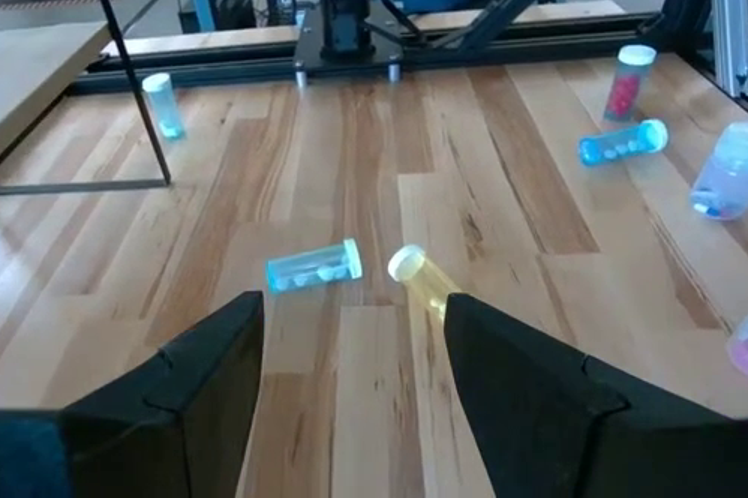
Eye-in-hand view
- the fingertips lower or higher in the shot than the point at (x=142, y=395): higher
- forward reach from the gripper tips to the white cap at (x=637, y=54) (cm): 34
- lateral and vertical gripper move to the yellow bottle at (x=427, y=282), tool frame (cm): right 6, down 8
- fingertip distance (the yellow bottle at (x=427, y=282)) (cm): 21
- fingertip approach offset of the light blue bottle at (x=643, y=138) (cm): 30
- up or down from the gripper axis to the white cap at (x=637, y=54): up
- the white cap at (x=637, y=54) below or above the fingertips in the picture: above
